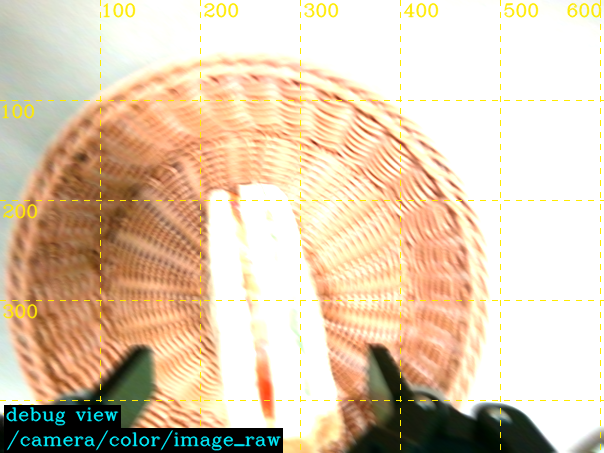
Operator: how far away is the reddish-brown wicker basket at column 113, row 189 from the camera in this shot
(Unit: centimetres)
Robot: Approx. 24.3 cm.
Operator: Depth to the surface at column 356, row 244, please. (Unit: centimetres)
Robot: Approx. 25.5 cm.
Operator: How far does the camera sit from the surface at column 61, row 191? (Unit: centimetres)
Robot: Approx. 22.0 cm.
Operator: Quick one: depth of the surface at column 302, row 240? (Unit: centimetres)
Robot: Approx. 25.5 cm.
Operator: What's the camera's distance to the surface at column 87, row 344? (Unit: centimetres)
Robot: Approx. 25.1 cm.
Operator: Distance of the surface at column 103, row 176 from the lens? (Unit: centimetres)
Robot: Approx. 23.1 cm.
